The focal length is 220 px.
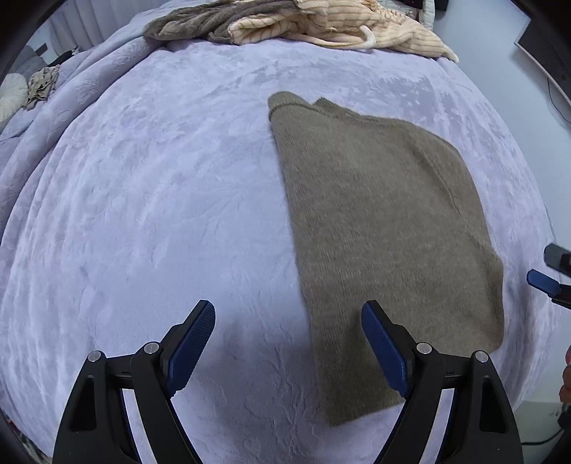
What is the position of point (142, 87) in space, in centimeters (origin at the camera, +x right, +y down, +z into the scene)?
(-26.8, -28.6, 26.4)

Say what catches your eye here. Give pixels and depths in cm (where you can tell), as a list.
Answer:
- folded olive-brown knit sweater (385, 242)
- lavender plush blanket (160, 200): 20.4 cm

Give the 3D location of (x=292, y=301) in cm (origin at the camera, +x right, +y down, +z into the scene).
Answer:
(0.5, 4.9, 17.9)

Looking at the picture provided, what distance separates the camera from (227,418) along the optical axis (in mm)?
140

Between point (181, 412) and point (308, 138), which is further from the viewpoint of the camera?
point (308, 138)

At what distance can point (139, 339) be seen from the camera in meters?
0.16

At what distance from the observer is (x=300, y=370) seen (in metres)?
0.16

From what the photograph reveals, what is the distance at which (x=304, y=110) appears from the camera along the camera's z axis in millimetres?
221

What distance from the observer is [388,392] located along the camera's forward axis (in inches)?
5.31

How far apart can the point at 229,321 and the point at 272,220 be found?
99 mm

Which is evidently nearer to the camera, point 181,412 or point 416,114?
point 181,412

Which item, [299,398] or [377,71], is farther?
[377,71]

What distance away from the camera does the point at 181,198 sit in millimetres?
206

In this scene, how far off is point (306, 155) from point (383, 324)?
164mm

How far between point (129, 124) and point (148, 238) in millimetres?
210

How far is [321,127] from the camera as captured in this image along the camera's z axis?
8.28 inches

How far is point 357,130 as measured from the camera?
217mm

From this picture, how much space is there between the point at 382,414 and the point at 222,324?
16.3 centimetres
